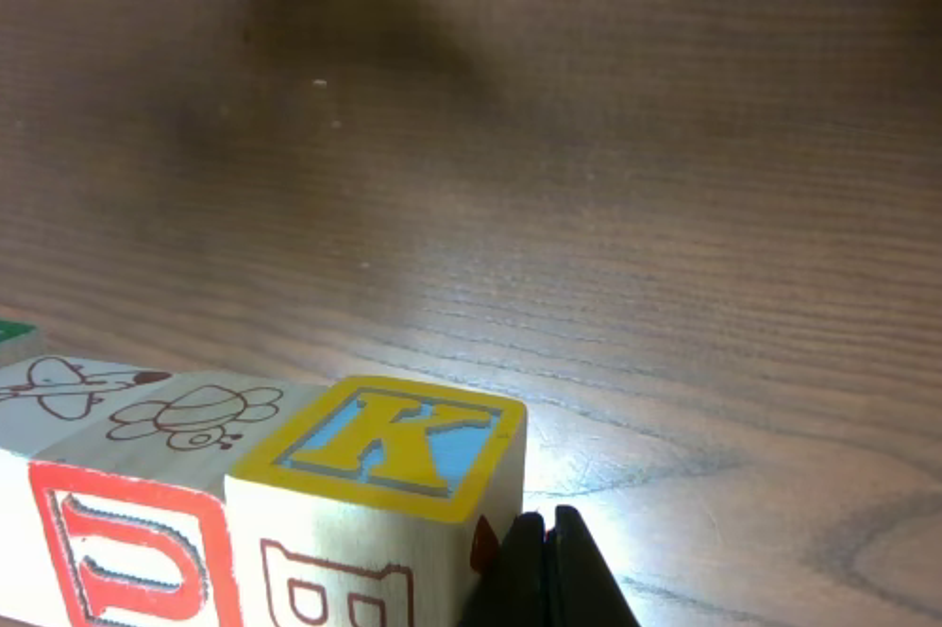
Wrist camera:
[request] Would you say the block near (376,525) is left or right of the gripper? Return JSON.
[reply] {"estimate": "left"}
